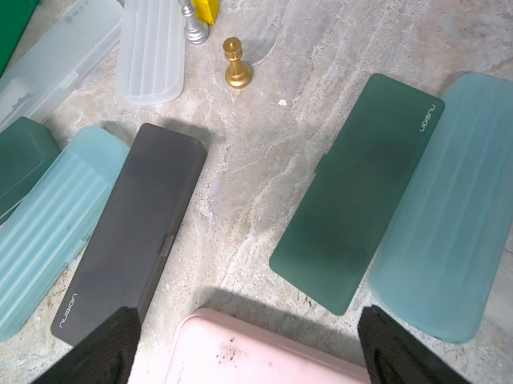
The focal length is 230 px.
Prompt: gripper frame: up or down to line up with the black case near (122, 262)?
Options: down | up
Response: down

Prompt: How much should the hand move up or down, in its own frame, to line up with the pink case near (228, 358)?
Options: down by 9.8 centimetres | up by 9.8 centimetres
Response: down by 9.8 centimetres

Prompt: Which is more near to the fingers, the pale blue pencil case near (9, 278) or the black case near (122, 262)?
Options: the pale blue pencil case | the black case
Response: the black case

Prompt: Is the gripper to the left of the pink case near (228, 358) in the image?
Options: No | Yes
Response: No

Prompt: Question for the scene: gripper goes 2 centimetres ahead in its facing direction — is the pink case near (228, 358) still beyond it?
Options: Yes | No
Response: Yes

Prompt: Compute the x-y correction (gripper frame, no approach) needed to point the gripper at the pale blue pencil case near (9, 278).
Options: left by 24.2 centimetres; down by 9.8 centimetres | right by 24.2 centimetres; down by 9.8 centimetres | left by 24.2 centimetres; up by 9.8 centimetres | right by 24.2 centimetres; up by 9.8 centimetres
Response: left by 24.2 centimetres; down by 9.8 centimetres

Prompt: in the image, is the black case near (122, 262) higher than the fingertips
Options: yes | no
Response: yes

